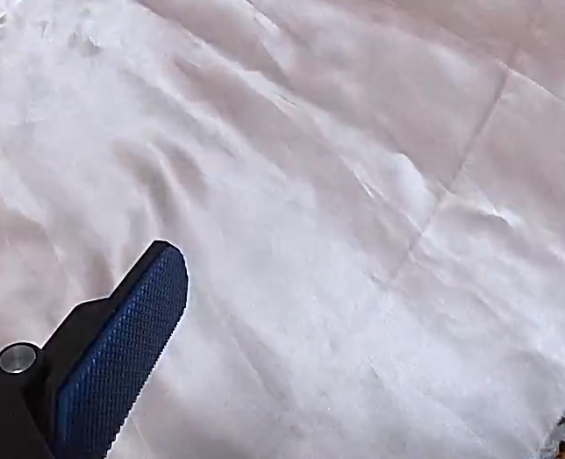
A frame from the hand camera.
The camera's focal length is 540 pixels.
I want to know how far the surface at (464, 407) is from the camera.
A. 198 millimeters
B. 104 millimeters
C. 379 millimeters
A.
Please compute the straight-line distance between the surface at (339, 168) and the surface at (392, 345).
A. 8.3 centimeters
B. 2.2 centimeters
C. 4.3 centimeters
A.
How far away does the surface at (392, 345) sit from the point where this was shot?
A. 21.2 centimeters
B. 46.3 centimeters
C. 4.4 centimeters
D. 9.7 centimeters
A.
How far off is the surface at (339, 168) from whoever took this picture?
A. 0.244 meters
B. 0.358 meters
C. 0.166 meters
A.
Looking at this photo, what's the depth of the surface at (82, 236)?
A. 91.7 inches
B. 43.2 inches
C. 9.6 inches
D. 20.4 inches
C.
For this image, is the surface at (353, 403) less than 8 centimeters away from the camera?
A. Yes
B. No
B.
